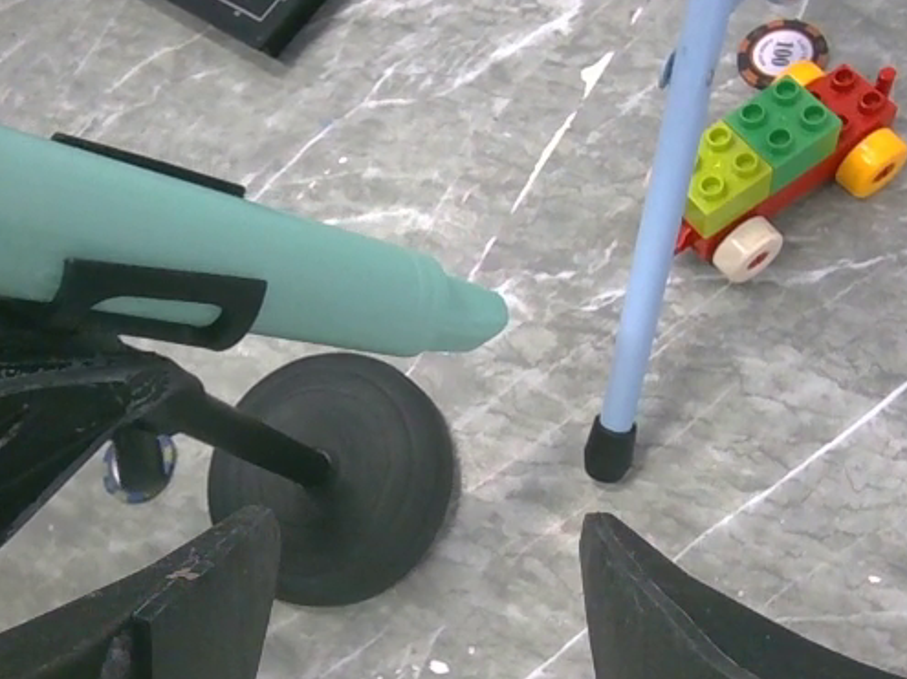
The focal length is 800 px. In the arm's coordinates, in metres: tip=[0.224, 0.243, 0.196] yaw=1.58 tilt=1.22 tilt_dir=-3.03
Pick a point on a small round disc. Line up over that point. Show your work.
Small round disc: pixel (781, 50)
Spot straight below the gripper: (571, 623)
Offset right in the picture ~ 0.113 m
Offset up in the picture ~ 0.258 m
Picture right, in the arm's axes = (cos(yaw), sin(yaw)) = (cos(1.58), sin(1.58)) = (-0.009, 1.000)
Picture up, in the arm's axes = (-sin(yaw), cos(yaw)) = (-1.000, -0.009)
Move = offset right * picture right + offset up * picture up = 0.113 * (-0.009, 1.000) + 0.258 * (-1.000, -0.009) = (-0.259, 0.111) m
Target = tip + move = (0.224, 0.243) + (-0.259, 0.111) = (-0.035, 0.354) m
Distance to move = sqrt((-0.259)**2 + 0.111**2) = 0.282 m
Lined up before moving (within 0.02 m)? 0.282 >= 0.02, so no
